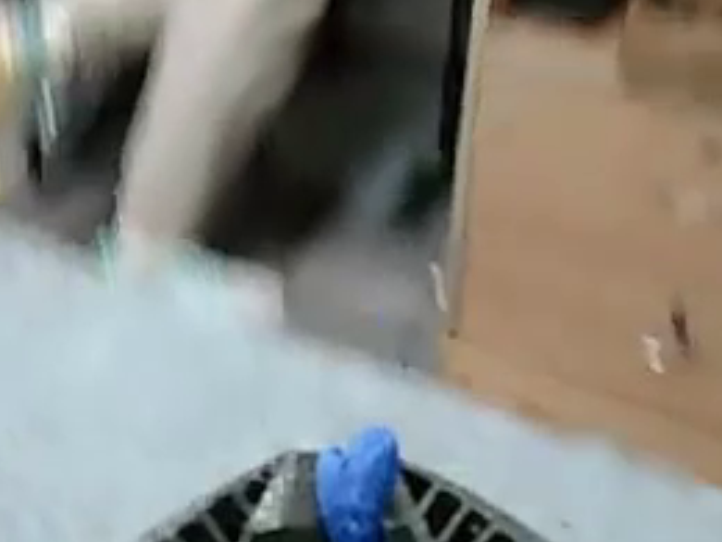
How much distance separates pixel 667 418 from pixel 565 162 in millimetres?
285

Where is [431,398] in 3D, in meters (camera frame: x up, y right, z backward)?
(-0.071, 0.039, -0.703)

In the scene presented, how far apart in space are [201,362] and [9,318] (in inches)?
5.22

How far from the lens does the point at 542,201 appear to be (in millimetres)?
1176

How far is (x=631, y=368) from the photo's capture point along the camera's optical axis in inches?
48.38

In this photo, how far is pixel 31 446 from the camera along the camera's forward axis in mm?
678

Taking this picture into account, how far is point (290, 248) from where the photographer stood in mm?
1829

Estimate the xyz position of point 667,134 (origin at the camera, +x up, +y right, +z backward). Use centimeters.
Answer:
(11.8, 26.5, -108.7)

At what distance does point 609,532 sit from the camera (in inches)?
23.97

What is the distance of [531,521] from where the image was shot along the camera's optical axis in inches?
24.34

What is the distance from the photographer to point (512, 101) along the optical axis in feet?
3.742

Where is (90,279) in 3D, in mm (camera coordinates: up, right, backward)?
(-5, -174, -818)

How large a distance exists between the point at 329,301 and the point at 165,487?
1.081 m

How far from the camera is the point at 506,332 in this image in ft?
4.186

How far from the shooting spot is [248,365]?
733mm

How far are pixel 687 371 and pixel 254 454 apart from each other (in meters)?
0.648
